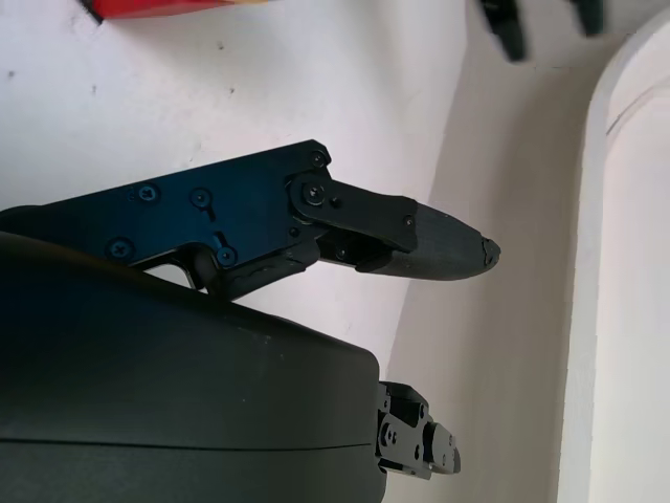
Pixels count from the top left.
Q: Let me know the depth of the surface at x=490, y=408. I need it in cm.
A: 68.1 cm.
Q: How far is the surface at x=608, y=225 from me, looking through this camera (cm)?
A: 86.5 cm.
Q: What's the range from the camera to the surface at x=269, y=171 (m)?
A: 0.090 m.
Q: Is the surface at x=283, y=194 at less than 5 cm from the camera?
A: No.
